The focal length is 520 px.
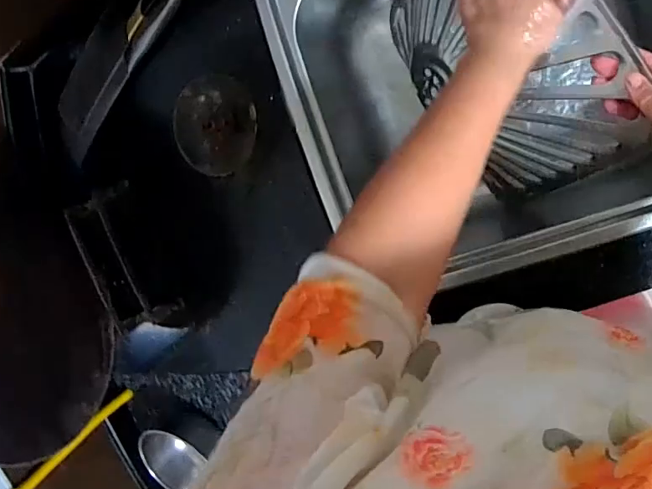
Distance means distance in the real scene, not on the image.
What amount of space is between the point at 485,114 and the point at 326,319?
0.628 feet

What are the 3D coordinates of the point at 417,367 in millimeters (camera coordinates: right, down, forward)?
(51, 72, 291)

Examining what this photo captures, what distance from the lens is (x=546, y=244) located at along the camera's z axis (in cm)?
52.1

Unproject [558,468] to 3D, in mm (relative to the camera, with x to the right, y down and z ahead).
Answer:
(96, 103, 197)

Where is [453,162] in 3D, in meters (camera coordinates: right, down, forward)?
(0.090, -0.059, 0.357)

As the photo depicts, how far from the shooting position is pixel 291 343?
304mm

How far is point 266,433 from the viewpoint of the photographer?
243mm

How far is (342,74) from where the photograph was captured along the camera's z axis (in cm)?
67.4

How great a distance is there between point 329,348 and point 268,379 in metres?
0.039

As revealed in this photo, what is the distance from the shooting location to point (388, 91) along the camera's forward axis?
0.690 m

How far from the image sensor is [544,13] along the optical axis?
0.342 meters

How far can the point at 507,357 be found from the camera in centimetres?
28.7

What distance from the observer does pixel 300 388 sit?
0.263 m

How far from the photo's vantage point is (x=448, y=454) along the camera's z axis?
21.7 centimetres
